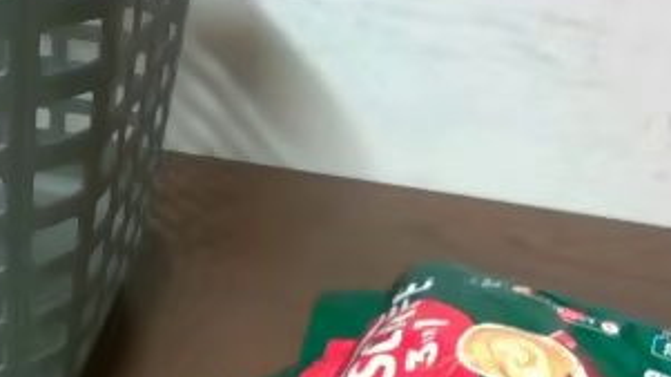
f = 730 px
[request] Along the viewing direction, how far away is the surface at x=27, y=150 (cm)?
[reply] around 21.0 centimetres
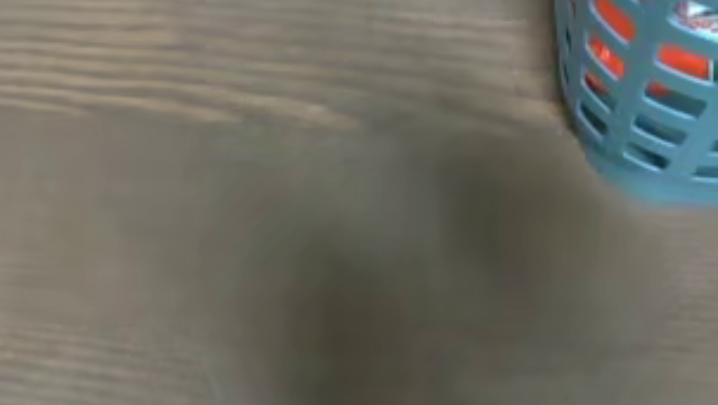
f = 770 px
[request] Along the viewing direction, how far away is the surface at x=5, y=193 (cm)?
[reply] around 36.6 centimetres
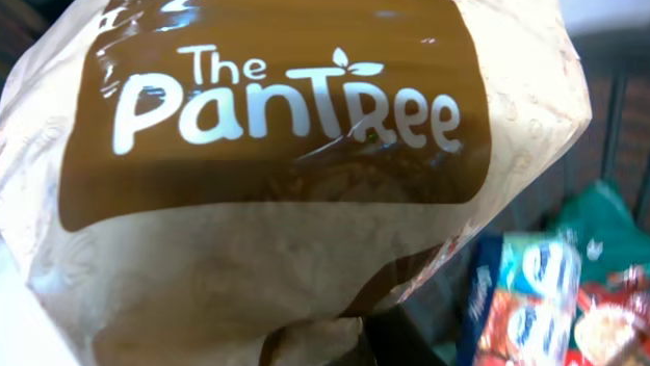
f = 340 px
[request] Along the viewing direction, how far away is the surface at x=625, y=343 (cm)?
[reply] around 25.7 centimetres
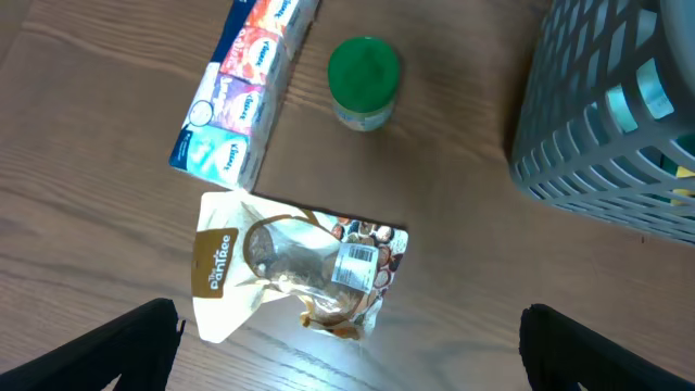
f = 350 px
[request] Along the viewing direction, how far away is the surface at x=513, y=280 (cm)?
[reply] around 36.7 centimetres
